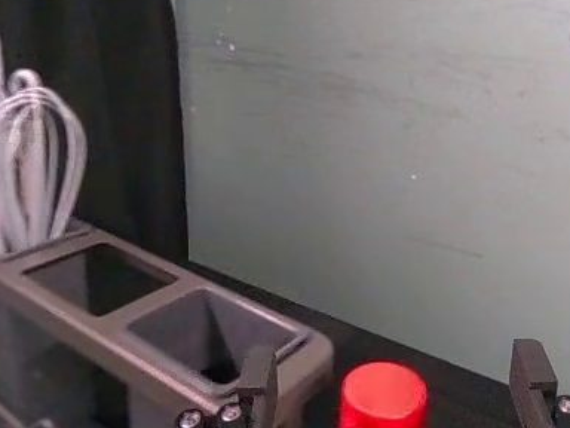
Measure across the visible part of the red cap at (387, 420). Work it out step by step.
Real size ≈ 3.0 cm
Opposite edges: (337, 417), (426, 423)
Size in pixels = √((426 - 337)² + (423 - 417)²) = 89 px
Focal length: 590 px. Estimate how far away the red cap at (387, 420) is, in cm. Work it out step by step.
Depth = focal length × real size / size in pixels = 590 × 3.0 / 89 = 19.9 cm
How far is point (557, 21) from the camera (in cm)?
66.2
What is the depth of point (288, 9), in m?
0.84
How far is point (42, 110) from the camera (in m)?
0.30
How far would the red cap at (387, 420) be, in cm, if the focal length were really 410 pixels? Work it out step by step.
Depth = focal length × real size / size in pixels = 410 × 3.0 / 89 = 13.8 cm
